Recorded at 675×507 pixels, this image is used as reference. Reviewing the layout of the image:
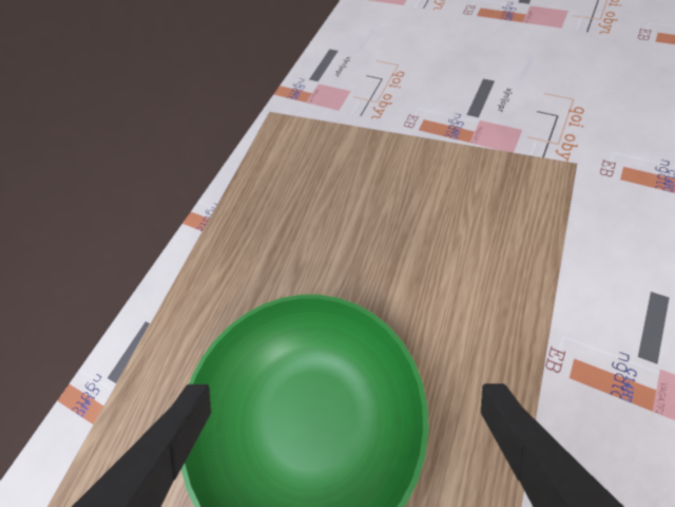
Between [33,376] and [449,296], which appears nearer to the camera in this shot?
[449,296]

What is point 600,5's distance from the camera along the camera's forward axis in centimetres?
41.0

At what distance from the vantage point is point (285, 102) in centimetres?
41.6

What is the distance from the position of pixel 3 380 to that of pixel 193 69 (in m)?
1.207

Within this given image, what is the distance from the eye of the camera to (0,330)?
1196mm

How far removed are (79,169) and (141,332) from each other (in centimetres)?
139.4

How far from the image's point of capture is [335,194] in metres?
0.354

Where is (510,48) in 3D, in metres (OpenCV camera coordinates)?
(0.168, -0.198, 0.403)

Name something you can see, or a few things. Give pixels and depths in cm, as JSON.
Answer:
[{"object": "bowl", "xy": [308, 411], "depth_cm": 27.3}]

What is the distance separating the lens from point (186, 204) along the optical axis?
130.3cm

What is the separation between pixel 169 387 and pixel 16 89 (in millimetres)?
2022

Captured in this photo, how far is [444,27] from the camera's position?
0.430m

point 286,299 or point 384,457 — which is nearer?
point 384,457

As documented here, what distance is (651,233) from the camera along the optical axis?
0.976 ft

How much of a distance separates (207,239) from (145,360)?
107mm

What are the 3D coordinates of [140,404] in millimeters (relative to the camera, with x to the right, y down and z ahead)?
(-140, 107, 297)

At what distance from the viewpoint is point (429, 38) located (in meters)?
0.427
